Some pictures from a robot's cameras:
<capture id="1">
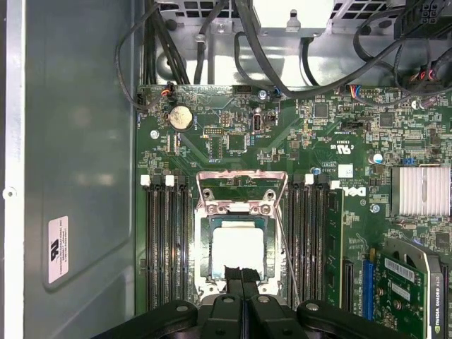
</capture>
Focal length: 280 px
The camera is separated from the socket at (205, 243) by 248mm.
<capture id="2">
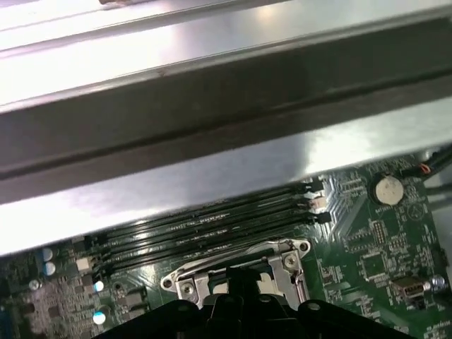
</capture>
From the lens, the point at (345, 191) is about 195mm away.
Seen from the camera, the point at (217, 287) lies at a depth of 181mm.
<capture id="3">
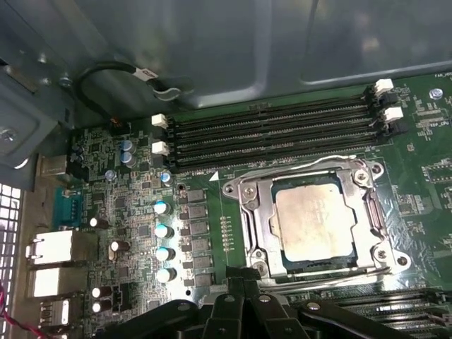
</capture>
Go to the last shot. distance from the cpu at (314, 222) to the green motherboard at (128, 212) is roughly 121mm
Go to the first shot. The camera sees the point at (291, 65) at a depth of 262mm.
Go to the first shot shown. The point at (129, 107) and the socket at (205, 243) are 136mm apart.
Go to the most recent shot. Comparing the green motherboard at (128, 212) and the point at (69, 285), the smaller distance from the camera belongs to the point at (69, 285).
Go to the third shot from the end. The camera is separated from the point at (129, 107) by 240mm.
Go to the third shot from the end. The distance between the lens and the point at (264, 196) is 248mm.
